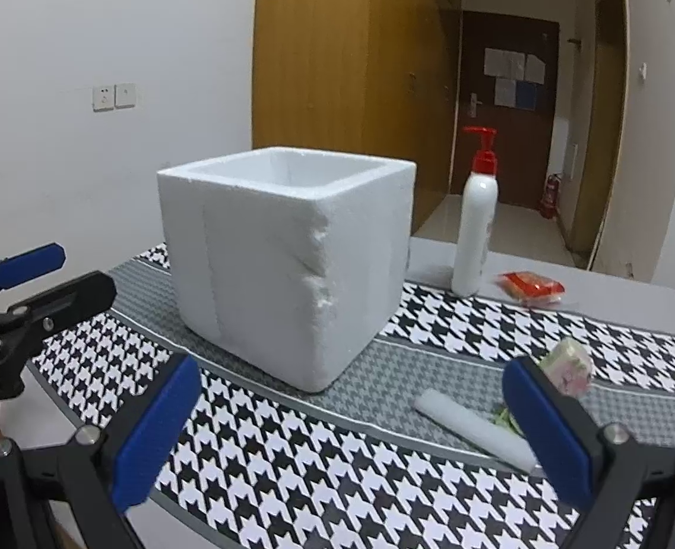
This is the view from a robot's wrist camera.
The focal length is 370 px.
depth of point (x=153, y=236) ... 4.2 feet
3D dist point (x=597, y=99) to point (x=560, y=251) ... 4.0 feet
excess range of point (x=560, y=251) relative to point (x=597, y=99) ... 1.8 feet
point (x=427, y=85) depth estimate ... 7.2 feet
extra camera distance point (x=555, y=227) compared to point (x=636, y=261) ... 5.9 feet
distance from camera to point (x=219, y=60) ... 4.2 feet
